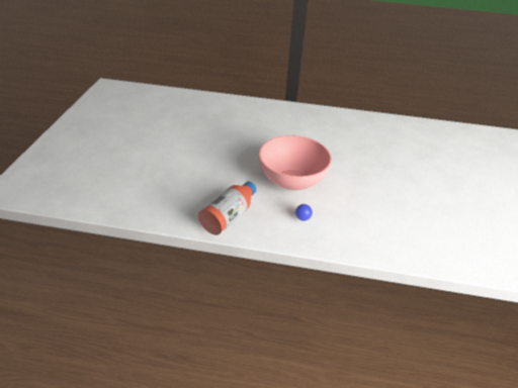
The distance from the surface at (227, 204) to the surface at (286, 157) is 239 mm.
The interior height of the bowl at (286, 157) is 66 mm.
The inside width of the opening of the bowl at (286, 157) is 147 mm.
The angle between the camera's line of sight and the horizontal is 40°.
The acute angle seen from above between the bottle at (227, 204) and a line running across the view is 55°.
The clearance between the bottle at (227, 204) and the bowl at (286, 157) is 36 mm.
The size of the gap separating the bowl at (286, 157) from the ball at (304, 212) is 39 mm.
